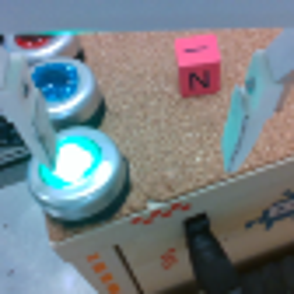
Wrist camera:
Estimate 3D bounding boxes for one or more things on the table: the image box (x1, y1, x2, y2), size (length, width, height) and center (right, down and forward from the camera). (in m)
- pink cube: [175, 35, 220, 98], [0.036, 0.035, 0.037], [0.044, -0.070, 0.322] m

